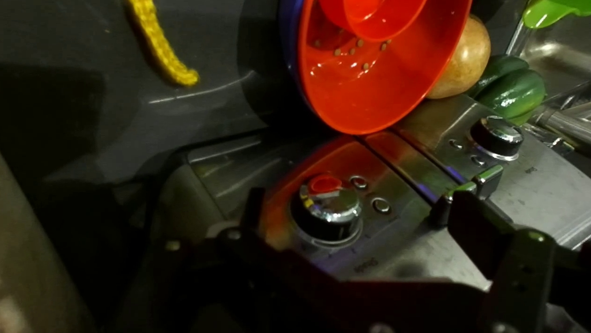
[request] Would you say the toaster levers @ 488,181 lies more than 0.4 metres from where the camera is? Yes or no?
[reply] No.
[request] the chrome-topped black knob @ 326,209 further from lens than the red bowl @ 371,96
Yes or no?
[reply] No.
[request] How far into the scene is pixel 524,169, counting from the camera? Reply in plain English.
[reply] The camera sees pixel 524,169 at a depth of 24.0 centimetres.
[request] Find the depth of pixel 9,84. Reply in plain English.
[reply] From the lens, pixel 9,84 is about 15.1 centimetres away.
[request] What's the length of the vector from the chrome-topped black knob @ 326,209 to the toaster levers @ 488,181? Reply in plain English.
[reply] The direct distance between the chrome-topped black knob @ 326,209 and the toaster levers @ 488,181 works out to 10.1 centimetres.
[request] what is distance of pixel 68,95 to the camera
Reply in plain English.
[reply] In this image, the depth of pixel 68,95 is roughly 16.6 centimetres.
